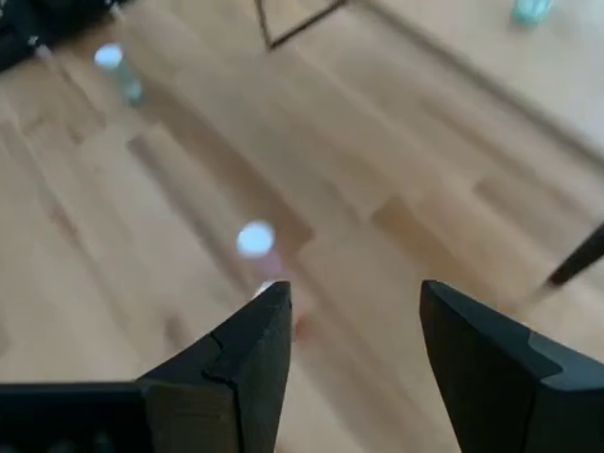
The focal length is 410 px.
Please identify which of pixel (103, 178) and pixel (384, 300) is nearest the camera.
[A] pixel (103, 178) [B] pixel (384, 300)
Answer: B
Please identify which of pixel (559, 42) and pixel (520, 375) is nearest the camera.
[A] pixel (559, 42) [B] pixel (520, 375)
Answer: B
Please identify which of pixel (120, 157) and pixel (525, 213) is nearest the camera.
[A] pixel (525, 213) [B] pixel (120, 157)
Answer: A
